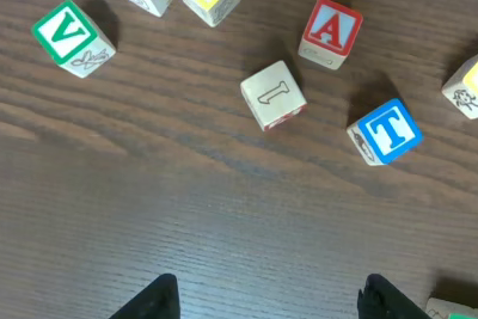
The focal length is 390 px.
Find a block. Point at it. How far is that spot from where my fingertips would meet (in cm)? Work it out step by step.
Where the fingertips would meet: at (263, 297), depth ≈ 9.5 cm
Block: at (74, 41), depth ≈ 22.8 cm
Ahead = object depth - fingertip depth = 22.8 - 9.5 = 13.3 cm
Right of the fingertips ≈ -11.3 cm
Down from the fingertips ≈ -10.4 cm
Distance = sqrt(ahead^2 + right^2 + down^2) = sqrt(13.3^2 + (-11.3)^2 + (-10.4)^2) = 20.3 cm
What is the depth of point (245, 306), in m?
0.255
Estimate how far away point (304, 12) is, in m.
0.263
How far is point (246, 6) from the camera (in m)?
0.262
